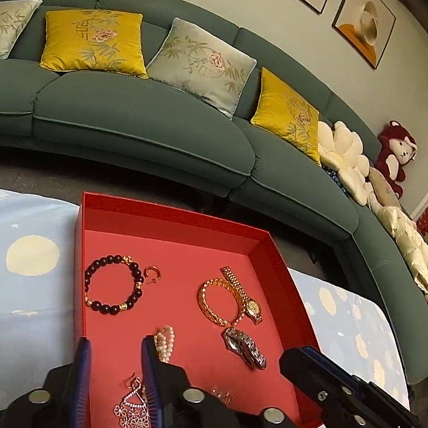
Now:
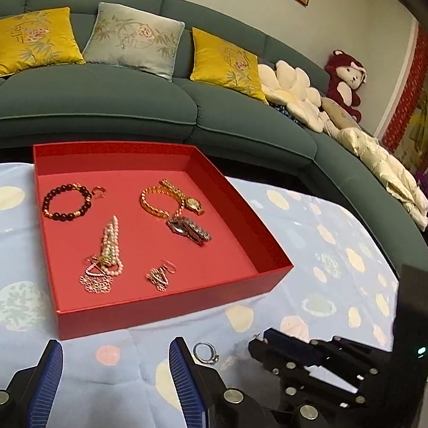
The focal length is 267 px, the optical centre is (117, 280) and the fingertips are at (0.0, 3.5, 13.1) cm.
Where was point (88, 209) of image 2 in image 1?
[137, 301]
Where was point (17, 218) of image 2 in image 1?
[44, 294]
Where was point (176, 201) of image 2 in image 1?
[236, 302]
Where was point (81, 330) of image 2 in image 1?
out of view
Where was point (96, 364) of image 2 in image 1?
out of view
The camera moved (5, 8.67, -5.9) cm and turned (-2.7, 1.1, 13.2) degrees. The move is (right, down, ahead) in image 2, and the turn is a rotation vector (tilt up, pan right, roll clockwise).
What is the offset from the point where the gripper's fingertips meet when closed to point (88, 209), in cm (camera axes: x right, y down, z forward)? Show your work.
In image 1: (137, 301)
Lens distortion: small
Corrected for the turn = (137, 301) rotated by (2.7, -1.1, -13.2) degrees = (135, 284)
Parallax in y = 284 − 209 = 75 px
Pixels from centre = 284 − 280 = 4 px
Depth = (focal length × move down − pixels from centre × move ahead) ÷ parallax = (267 × 8.67 − 4 × (-5.9)) ÷ 75 = (2314.89 − (-23.6)) ÷ 75 = 2338.49 ÷ 75 = 31.2 cm
Right of the camera ≈ -3.5 cm
Down from the camera ≈ -8.5 cm
Offset = (right, down, depth) − fingertips = (-3.5, -8.5, 31.2) − (0.0, 3.5, 13.1) = (-3.5, -12.0, 18.1) cm
Between the fingers? no
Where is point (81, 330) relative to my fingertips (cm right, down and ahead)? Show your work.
In image 1: out of view, so can't triangulate
Depth by eye ≈ 20.1 cm
Right of the camera = (x − centre x) × depth ÷ focal length = (81 − 117) × 20.1 ÷ 267 = -2.7 cm
Down from the camera = (y − centre y) × depth ÷ focal length = (330 − 280) × 20.1 ÷ 267 = 3.8 cm
Offset = (right, down, depth) − fingertips = (-2.7, 3.8, 20.1) − (0.0, 3.5, 13.1) = (-2.7, 0.3, 7.0) cm
Between the fingers? no
